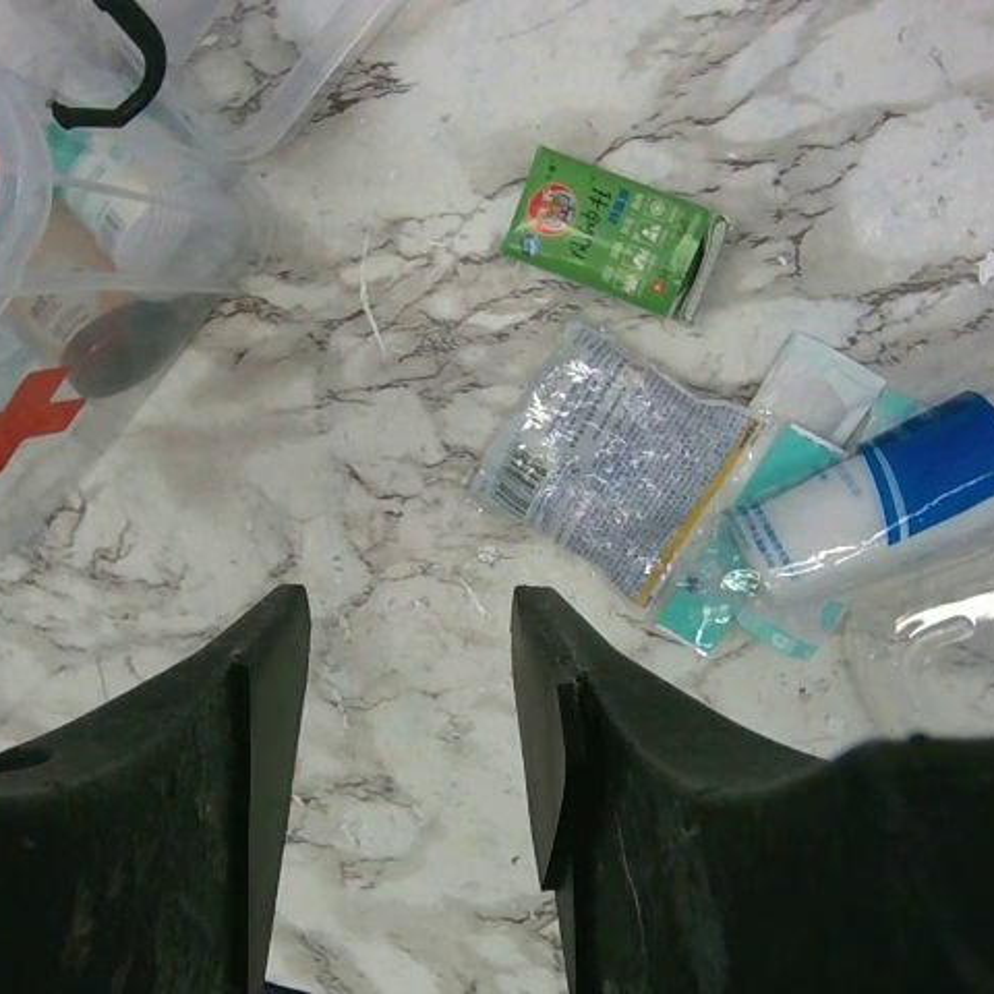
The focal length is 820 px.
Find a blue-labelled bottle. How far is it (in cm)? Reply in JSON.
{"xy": [984, 460], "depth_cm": 20.9}
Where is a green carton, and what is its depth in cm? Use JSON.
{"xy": [620, 237], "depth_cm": 23.9}
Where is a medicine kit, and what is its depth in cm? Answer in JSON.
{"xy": [108, 123], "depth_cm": 21.7}
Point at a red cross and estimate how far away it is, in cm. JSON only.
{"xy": [32, 415], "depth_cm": 28.0}
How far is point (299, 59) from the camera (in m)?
0.282
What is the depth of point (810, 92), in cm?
23.5
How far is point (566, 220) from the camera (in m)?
0.243
